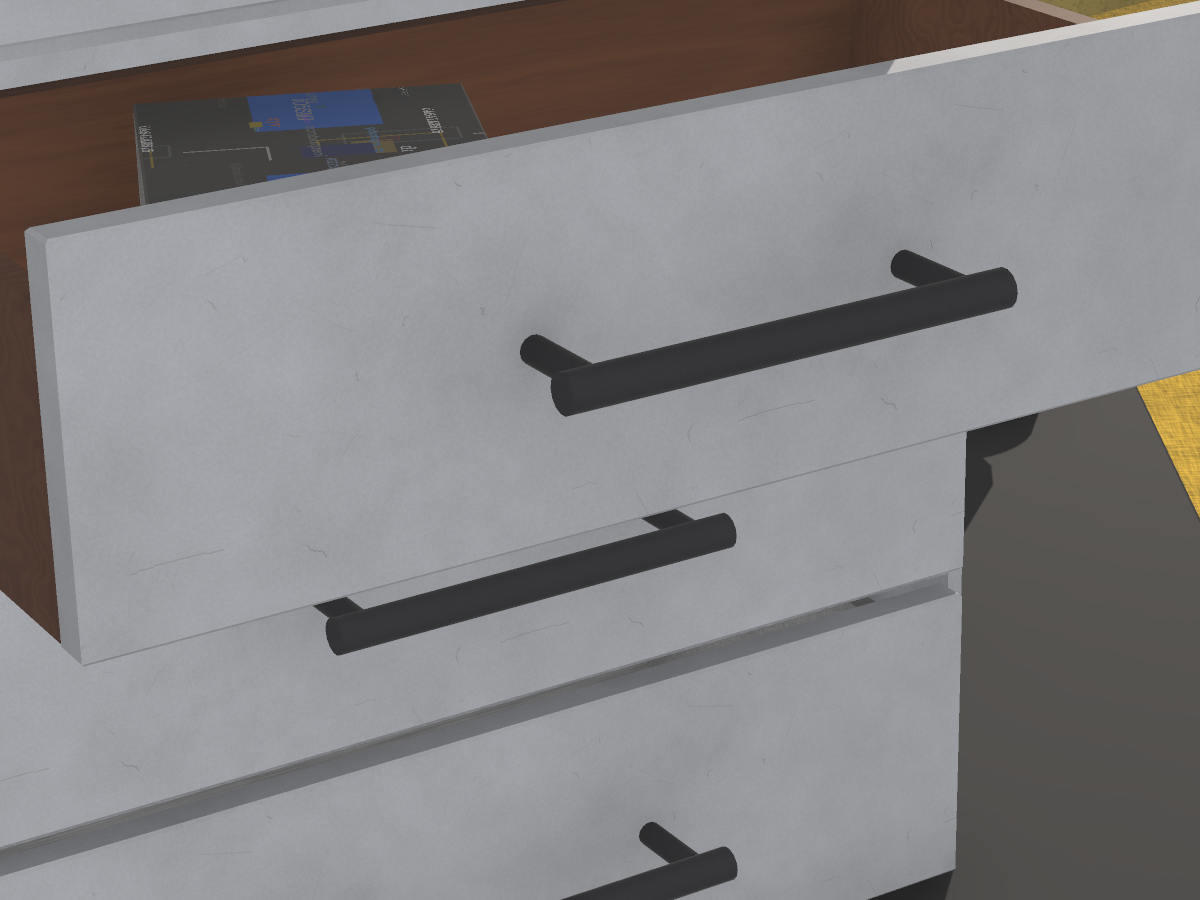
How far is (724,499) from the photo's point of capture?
3.338 ft

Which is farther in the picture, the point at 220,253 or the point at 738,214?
the point at 738,214

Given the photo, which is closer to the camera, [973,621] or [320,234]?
[320,234]

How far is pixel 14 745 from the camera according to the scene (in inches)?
35.76

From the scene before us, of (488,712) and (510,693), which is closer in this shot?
(510,693)

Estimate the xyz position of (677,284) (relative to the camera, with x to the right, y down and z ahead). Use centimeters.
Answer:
(1.9, -4.2, 82.0)

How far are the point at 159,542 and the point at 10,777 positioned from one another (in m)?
0.17

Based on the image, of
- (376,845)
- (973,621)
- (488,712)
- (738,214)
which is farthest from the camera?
(973,621)

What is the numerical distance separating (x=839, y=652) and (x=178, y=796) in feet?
0.76

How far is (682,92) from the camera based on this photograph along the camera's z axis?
3.361 feet

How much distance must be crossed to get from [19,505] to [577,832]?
300 mm

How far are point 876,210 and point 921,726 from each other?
294mm

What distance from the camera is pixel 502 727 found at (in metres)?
1.00

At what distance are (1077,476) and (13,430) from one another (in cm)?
77.8

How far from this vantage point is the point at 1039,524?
55.77 inches

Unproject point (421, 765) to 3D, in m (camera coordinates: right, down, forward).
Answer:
(-0.054, 0.095, 0.987)

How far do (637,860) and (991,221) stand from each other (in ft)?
0.91

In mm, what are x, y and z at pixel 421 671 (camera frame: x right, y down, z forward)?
(-53, 66, 975)

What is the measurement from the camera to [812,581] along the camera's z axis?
104.8 cm

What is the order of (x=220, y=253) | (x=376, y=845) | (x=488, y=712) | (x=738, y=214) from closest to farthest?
1. (x=220, y=253)
2. (x=738, y=214)
3. (x=376, y=845)
4. (x=488, y=712)

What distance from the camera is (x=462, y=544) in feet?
2.65

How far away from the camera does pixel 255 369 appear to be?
0.76m

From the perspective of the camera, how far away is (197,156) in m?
0.86
